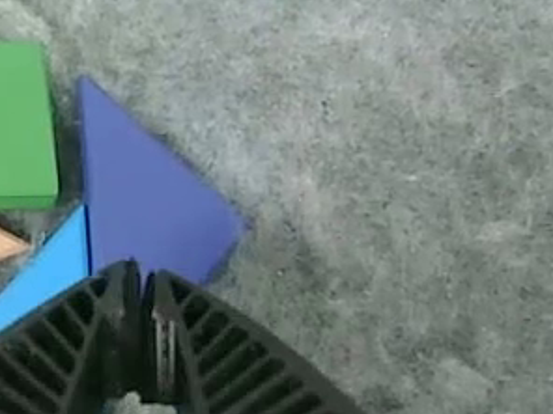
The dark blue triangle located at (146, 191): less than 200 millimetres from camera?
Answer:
yes
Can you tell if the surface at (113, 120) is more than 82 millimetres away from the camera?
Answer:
yes
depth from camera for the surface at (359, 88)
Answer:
Depth: 199 millimetres.
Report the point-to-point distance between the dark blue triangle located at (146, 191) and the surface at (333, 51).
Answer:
They're about 59 millimetres apart.
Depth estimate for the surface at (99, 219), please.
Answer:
169 millimetres.
